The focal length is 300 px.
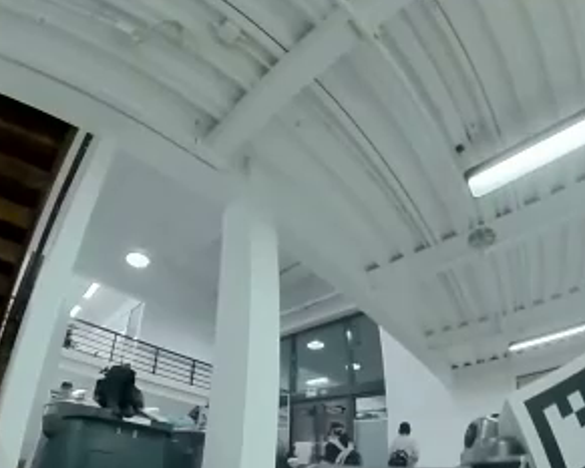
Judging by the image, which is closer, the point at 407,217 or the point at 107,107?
the point at 107,107

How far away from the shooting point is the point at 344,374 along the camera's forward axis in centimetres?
626.4

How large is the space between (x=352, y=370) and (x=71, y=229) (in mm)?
6394

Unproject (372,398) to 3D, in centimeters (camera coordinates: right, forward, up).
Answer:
(181.9, 584.2, -311.8)

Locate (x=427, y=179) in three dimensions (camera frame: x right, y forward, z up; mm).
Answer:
(944, 2333, 400)

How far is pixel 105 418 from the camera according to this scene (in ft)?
2.710

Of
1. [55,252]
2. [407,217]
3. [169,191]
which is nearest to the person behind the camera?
[55,252]

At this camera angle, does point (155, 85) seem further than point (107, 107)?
Yes

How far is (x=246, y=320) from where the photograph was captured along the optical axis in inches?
52.08

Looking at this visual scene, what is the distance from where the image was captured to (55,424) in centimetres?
71.2

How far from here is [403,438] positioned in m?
4.793

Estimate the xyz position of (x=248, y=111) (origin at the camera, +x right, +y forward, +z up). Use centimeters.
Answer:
(-19.2, 162.6, 63.2)

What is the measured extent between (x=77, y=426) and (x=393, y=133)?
2.283 meters

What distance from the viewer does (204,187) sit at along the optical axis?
1816 mm

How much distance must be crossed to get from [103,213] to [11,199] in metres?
3.404

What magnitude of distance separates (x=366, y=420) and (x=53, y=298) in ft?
20.819

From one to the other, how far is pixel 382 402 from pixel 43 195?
6438mm

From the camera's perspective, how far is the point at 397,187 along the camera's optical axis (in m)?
2.337

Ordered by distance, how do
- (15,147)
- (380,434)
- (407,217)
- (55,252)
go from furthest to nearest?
(380,434), (407,217), (15,147), (55,252)

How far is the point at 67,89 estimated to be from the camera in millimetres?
1206

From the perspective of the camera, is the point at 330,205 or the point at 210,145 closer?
the point at 210,145

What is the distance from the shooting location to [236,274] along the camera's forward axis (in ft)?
5.110

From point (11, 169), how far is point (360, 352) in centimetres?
667.7
